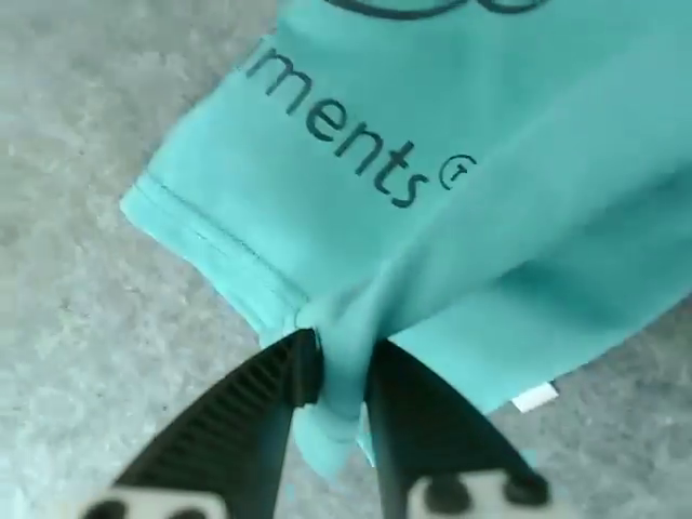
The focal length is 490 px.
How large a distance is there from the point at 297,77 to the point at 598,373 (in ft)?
0.453

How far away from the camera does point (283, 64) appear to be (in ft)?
0.529

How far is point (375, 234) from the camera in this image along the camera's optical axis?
164 millimetres

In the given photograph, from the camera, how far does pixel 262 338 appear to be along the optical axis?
0.597 ft

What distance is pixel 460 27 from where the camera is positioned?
14.7 centimetres

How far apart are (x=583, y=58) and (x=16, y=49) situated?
0.197 m

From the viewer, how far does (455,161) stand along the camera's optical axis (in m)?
0.155

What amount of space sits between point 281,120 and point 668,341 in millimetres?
143

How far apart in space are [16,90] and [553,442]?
23.5 centimetres

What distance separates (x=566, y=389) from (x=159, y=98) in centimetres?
17.2

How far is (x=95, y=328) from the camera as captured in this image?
20.0cm

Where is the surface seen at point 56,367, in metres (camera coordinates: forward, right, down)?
(0.209, -0.123, 0.046)

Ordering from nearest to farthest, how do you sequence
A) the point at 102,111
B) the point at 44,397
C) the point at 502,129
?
the point at 502,129
the point at 102,111
the point at 44,397

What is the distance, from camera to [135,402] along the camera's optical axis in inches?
8.02

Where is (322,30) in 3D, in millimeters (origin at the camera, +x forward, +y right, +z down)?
(156, -7, -73)

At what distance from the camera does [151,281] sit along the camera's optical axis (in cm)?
19.0

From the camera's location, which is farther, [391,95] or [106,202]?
[106,202]

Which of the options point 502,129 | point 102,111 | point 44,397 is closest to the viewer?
point 502,129

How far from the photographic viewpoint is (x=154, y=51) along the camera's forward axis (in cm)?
17.0

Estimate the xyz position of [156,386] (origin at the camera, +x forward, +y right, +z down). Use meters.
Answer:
(0.199, -0.077, 0.051)

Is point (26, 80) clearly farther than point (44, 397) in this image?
No

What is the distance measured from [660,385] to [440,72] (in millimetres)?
121

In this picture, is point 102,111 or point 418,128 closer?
point 418,128
